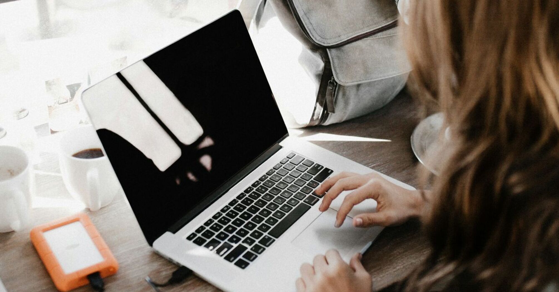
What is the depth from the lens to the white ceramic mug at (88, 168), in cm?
79.6
